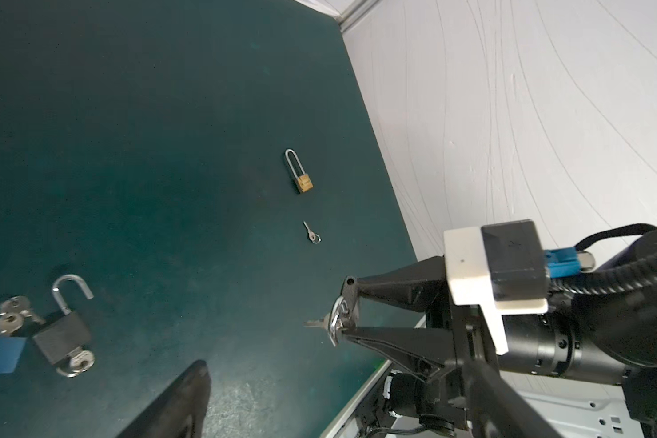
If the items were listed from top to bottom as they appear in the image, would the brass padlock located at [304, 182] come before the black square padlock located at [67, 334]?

Yes

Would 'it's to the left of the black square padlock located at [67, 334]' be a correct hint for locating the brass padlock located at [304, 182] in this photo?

No

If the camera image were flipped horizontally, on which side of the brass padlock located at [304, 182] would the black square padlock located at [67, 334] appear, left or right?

Right

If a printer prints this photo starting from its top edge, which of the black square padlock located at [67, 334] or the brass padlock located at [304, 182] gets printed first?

The brass padlock

